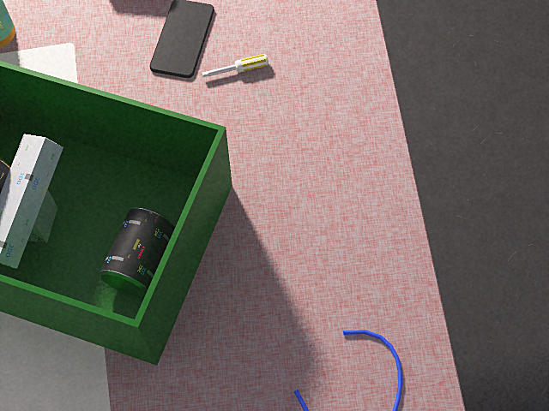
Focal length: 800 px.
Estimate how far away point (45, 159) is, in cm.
112.0
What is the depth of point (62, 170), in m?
1.246
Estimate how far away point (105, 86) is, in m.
1.322
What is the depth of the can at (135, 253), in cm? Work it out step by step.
Actual span ~ 12.5 cm
Endpoints: (119, 290), (154, 211)
Apparent span = sqrt((154 - 119)**2 + (290 - 211)**2) = 86 px
Distance = focal length * actual span / apparent span = 800 * 12.5 / 86 = 116.3 cm
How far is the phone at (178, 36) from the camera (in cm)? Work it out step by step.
Actual span ~ 7.6 cm
Endpoints: (161, 31), (202, 45)
Apparent span = sqrt((202 - 161)**2 + (45 - 31)**2) = 43 px
Distance = focal length * actual span / apparent span = 800 * 7.6 / 43 = 141.4 cm
